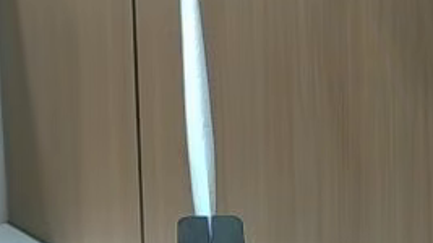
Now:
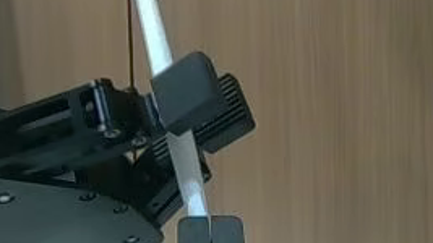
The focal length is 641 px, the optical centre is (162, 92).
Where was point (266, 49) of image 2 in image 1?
[270, 48]
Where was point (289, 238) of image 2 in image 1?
[293, 236]
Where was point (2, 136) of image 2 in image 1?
moved
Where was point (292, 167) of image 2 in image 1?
[296, 165]
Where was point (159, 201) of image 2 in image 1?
moved
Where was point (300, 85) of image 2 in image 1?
[304, 83]
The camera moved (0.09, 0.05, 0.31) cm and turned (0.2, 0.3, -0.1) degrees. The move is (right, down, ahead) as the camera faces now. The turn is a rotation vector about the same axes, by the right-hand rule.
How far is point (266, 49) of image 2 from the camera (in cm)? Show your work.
Same point in image 1: (270, 48)
Lens distortion: small
Without the rotation = (270, 48) rotated by (-0.2, -0.3, 0.1) degrees = (267, 50)
Parallax in x = 267 − 266 = 1 px, too small to triangulate
Depth ≈ 48.0 cm
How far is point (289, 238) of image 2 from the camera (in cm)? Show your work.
Same point in image 1: (293, 236)
Lens distortion: small
Without the rotation = (293, 236) rotated by (-0.2, -0.3, 0.1) degrees = (289, 238)
Parallax in x = 289 − 289 = 0 px, too small to triangulate
Depth ≈ 50.0 cm
